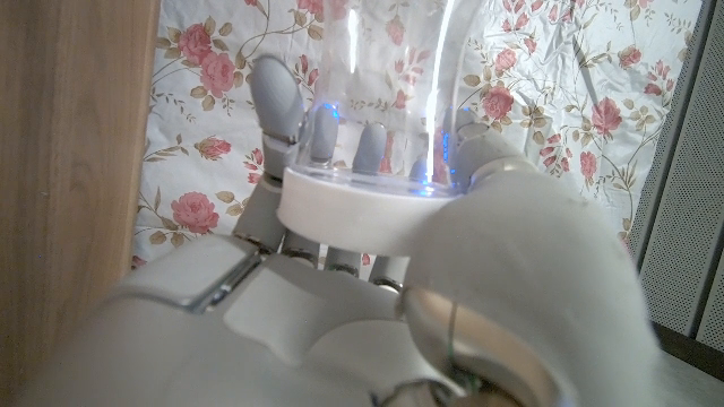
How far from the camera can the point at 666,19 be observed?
44.3cm

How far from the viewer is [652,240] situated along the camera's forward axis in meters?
0.99

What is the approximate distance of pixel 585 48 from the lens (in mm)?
436

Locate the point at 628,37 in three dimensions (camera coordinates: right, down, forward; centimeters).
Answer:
(45.9, -28.2, 44.1)

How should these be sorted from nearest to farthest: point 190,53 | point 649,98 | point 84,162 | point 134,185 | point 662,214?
1. point 84,162
2. point 134,185
3. point 190,53
4. point 649,98
5. point 662,214

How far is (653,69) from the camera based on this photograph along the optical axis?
17.94 inches

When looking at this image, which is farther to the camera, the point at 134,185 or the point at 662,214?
the point at 662,214

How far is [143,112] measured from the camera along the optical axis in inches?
13.73

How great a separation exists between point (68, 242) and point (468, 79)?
56.9 cm

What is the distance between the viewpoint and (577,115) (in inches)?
17.82

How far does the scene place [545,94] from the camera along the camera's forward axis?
1.420 feet

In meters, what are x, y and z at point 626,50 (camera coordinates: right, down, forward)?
(0.458, -0.264, 0.445)

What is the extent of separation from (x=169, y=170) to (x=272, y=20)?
10.39 inches

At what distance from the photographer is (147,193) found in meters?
0.37

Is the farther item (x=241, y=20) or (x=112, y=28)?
(x=241, y=20)

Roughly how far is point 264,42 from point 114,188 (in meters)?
0.28

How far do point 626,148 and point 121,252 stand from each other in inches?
33.81

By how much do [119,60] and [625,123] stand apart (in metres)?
0.79

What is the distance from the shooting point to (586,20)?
42.8 cm

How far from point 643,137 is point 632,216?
0.14 meters

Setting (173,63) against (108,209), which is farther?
(173,63)

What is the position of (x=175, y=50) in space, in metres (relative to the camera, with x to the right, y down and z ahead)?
(-0.290, -0.227, 0.382)

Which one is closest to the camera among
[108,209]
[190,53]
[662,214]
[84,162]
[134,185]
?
[84,162]
